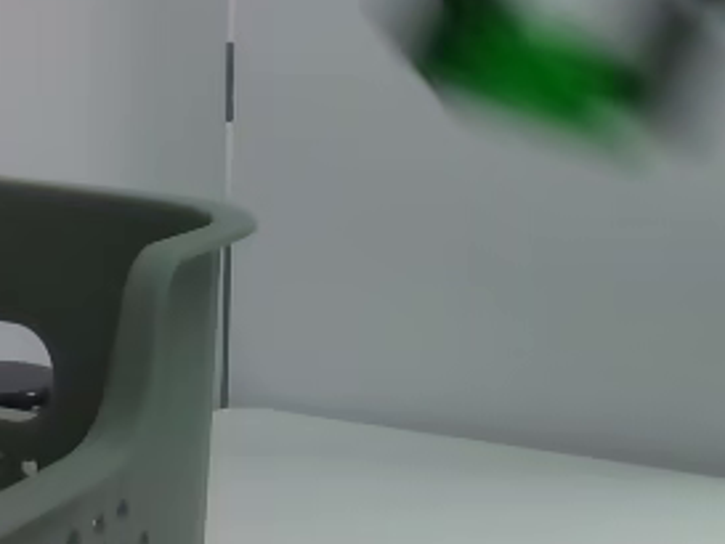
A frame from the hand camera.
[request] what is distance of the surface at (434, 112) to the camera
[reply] ~0.868 meters
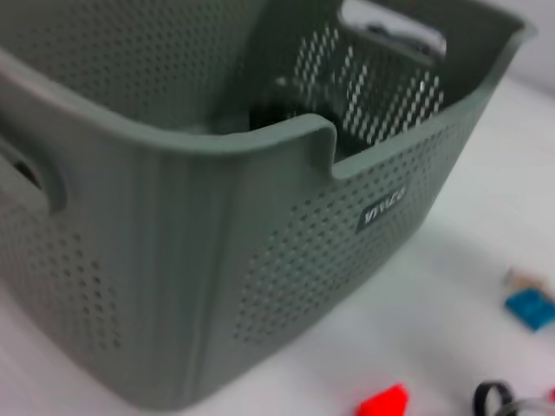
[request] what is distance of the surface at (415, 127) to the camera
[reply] ~0.295 meters
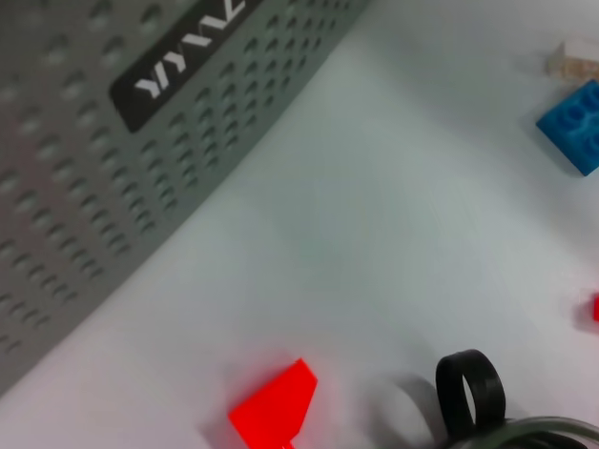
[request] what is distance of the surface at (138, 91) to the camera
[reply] ~0.130 meters
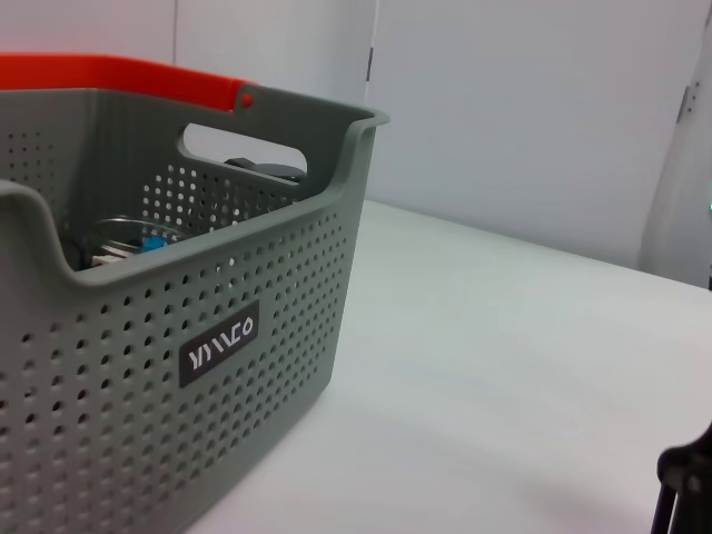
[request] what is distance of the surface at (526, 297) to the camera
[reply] ~0.689 meters
